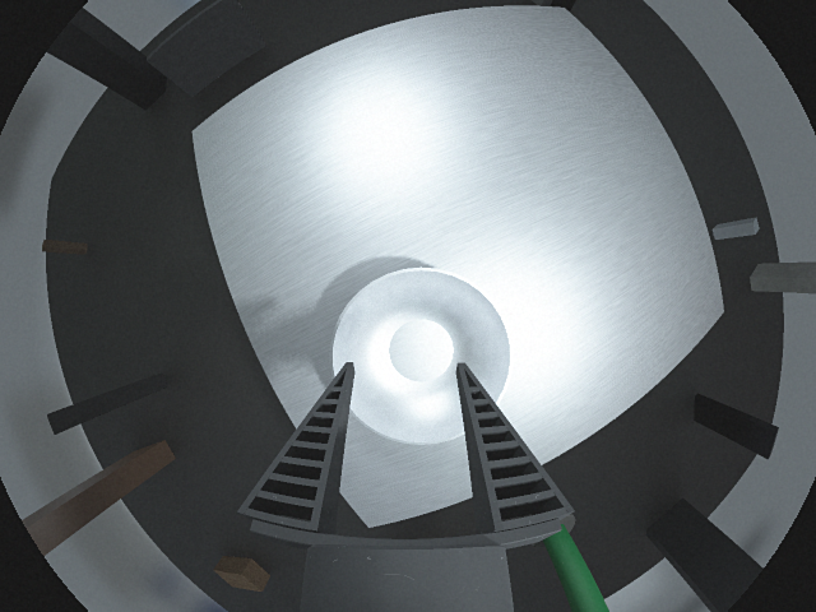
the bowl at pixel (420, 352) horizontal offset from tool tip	0.017 m to the right
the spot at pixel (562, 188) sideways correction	0.209 m to the right
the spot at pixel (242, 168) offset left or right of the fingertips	0.235 m to the left
